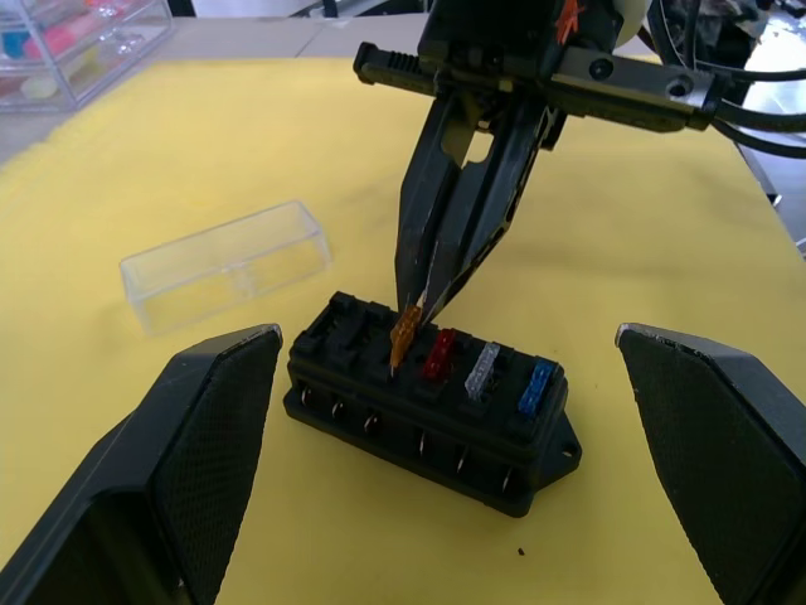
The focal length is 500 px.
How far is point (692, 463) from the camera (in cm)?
7.6
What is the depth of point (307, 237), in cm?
23.7
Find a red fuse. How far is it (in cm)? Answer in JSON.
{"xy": [437, 364], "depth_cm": 15.1}
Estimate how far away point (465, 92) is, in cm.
15.4
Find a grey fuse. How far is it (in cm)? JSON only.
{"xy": [480, 374], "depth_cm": 14.9}
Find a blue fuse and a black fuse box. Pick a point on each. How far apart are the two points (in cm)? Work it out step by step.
Blue fuse: at (530, 400), depth: about 14.0 cm
Black fuse box: at (494, 453), depth: about 14.0 cm
Gap across the image: about 1.8 cm
Depth gap = 14.0 - 14.0 = 0.0 cm
Straight-line distance = sqrt(gap across the image^2 + depth gap^2) = sqrt(1.8^2 + 0.0^2) = 1.8 cm
